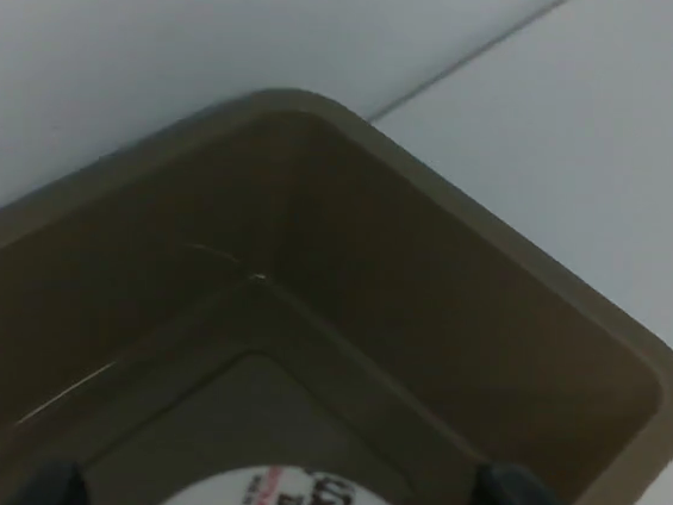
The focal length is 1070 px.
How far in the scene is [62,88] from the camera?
387 millimetres

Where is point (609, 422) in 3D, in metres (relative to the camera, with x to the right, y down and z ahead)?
(0.106, 0.066, 0.427)

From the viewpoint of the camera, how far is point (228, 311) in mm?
502

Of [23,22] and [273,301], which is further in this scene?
[273,301]

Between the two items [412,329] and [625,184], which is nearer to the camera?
[412,329]

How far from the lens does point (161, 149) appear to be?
1.409ft

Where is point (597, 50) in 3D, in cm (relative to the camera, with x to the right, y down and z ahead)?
(17.3, -13.4, 73.6)

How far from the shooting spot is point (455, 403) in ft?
1.58

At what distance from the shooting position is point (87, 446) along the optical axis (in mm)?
434

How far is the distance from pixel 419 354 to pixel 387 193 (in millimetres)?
75

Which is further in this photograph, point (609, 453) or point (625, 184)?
point (625, 184)

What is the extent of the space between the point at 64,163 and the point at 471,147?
286 millimetres

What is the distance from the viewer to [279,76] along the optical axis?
0.52 m

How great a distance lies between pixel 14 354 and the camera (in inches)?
16.33

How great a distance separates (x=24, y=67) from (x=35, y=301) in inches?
3.72

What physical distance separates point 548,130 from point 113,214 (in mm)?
330

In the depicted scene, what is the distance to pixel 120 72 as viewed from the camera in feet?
1.35

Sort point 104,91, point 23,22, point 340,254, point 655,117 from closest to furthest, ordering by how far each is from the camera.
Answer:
point 23,22
point 104,91
point 340,254
point 655,117

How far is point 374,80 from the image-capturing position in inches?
23.93

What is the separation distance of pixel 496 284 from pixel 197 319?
0.14 m

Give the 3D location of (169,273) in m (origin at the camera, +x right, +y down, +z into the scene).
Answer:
(-0.074, 0.009, 0.471)

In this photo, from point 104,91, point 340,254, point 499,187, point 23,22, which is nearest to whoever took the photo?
point 23,22

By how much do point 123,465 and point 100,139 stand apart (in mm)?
133
